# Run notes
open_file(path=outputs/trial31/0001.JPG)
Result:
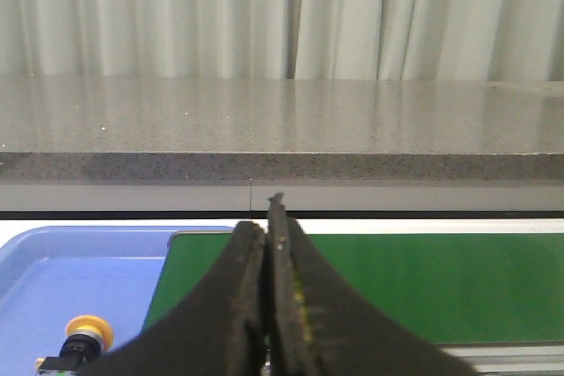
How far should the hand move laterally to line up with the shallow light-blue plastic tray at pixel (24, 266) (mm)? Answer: Should be 242 millimetres left.
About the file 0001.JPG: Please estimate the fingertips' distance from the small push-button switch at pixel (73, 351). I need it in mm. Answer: Estimated at 282 millimetres.
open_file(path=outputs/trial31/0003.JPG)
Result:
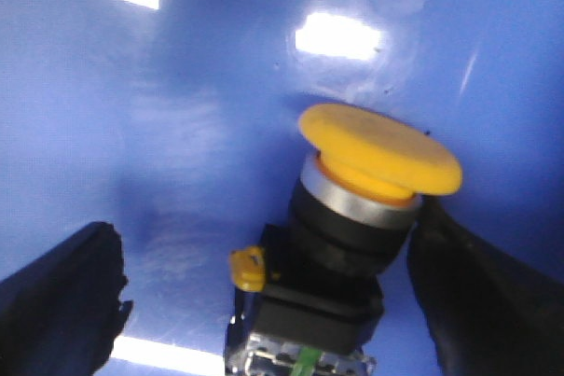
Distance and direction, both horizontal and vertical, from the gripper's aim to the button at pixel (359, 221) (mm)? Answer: It needs 21 millimetres right and 21 millimetres up.
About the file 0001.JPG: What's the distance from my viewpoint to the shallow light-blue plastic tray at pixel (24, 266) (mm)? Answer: The camera is 472 millimetres from the shallow light-blue plastic tray at pixel (24, 266).
